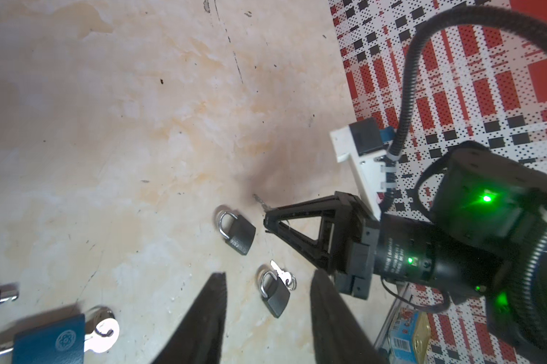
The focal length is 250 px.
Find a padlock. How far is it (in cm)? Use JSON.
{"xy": [242, 231], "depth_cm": 27.4}
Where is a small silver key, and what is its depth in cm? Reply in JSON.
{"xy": [286, 276], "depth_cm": 32.0}
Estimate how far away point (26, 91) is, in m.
0.18
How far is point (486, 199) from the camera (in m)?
0.18
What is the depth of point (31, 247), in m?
0.16
